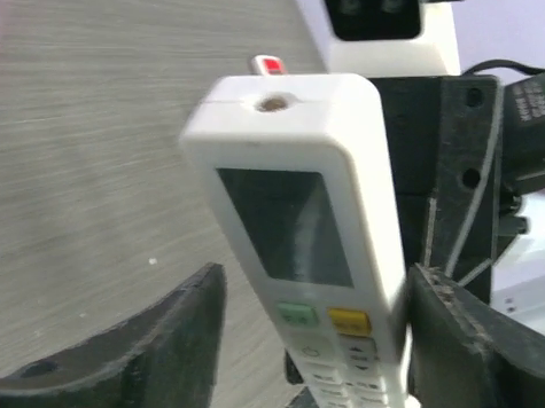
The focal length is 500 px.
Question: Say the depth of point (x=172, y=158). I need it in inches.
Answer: The camera is 20.4 inches from point (x=172, y=158).

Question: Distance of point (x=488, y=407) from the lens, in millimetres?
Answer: Point (x=488, y=407) sits about 71 millimetres away.

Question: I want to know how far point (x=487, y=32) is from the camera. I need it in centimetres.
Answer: Point (x=487, y=32) sits about 75.0 centimetres away.

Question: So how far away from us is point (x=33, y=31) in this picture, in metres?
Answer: It's about 0.452 metres away.

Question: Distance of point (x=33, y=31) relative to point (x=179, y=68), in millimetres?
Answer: They're about 161 millimetres apart.

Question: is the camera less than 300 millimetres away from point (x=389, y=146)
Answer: Yes.

